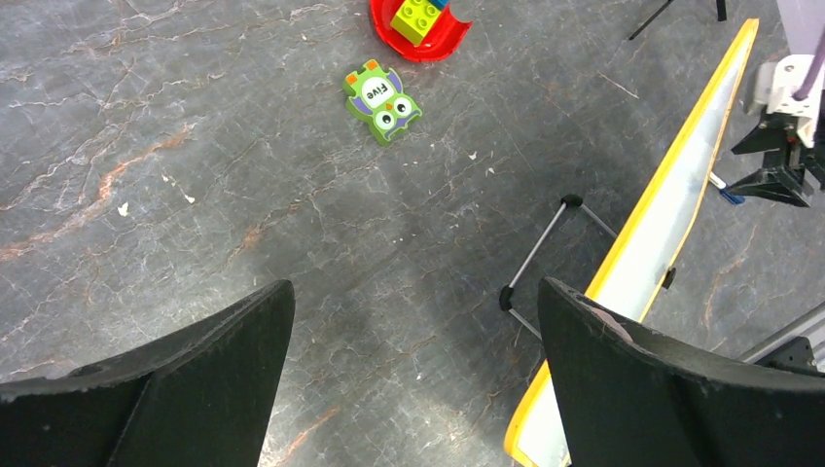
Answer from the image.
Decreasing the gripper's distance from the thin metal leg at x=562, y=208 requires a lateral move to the right.
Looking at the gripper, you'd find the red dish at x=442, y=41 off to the right in this shot.
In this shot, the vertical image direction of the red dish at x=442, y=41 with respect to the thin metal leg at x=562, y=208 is up.
